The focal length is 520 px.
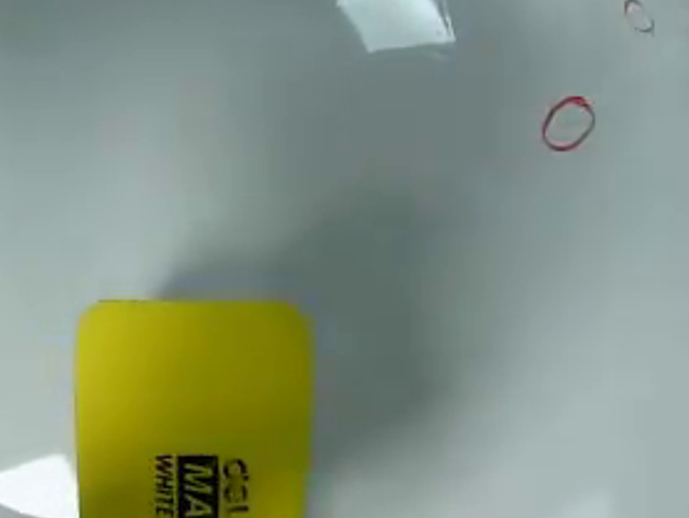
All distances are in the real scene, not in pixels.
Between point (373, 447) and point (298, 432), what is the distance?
0.292 feet

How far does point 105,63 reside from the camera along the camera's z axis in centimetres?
17.3

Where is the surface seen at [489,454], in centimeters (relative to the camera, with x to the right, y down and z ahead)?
(6.0, 7.2, 18.9)

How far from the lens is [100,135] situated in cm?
16.7

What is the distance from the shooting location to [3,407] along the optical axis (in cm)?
13.8

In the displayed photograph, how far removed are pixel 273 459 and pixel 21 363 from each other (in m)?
0.104

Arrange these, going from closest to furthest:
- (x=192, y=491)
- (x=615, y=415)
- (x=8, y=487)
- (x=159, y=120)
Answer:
(x=192, y=491) → (x=8, y=487) → (x=159, y=120) → (x=615, y=415)

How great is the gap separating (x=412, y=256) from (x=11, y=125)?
155 mm

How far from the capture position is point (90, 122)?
0.546 feet

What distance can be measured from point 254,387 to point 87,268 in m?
0.094

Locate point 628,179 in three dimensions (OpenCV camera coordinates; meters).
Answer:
(0.153, -0.045, 0.246)

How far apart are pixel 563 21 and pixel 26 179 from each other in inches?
11.03

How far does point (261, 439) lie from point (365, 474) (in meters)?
0.093

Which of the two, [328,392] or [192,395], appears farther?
[328,392]

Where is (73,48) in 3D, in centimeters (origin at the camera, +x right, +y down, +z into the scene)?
(-9.7, -8.5, 17.0)

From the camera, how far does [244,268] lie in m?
0.173

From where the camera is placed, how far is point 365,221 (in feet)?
0.624

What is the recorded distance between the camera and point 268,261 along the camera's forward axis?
0.176 m

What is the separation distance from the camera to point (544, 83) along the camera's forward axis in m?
0.238

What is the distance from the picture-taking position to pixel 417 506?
177mm

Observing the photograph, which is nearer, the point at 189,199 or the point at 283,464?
the point at 283,464

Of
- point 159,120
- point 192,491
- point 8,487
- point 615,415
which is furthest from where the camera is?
point 615,415
